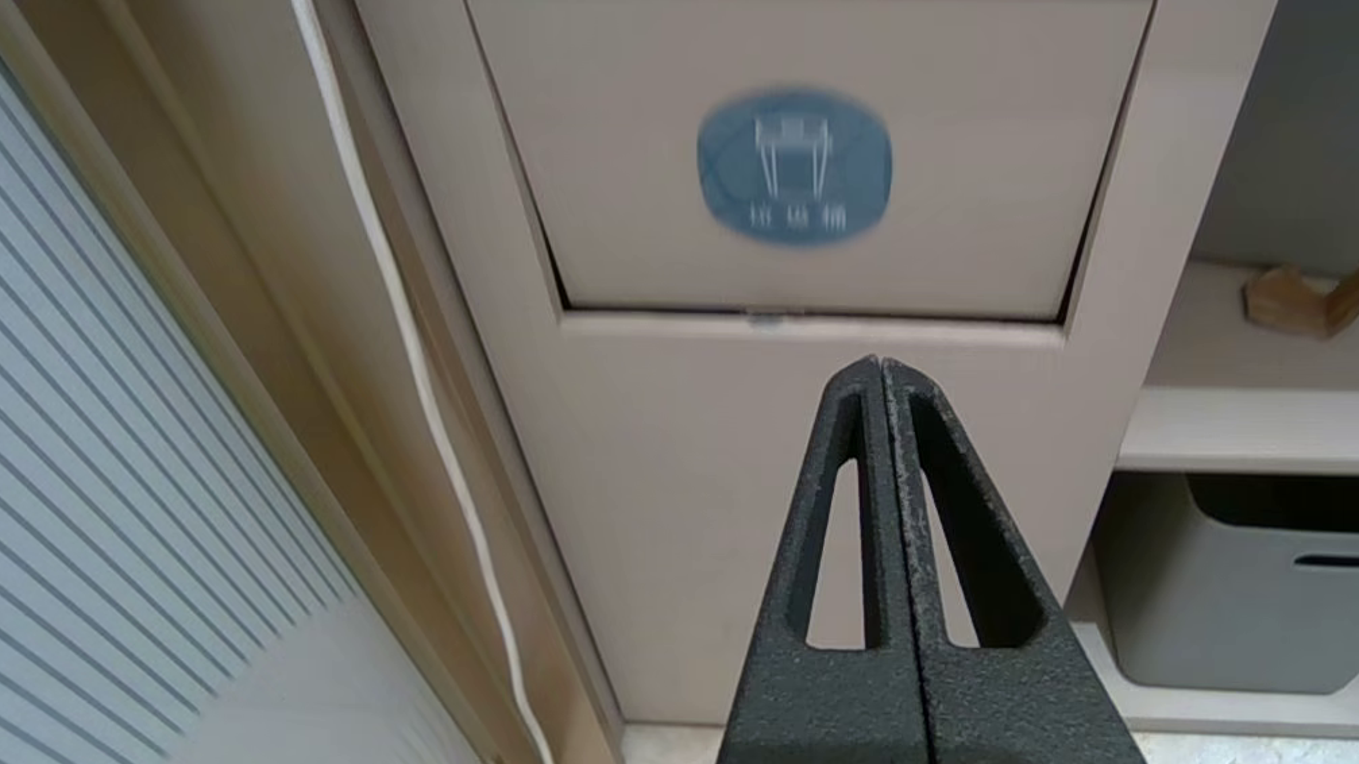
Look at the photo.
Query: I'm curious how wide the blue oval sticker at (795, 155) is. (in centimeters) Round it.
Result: 10 cm.
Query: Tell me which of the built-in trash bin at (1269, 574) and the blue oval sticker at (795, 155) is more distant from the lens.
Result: The built-in trash bin.
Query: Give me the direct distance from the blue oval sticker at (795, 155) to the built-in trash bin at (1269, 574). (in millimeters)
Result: 562 mm.
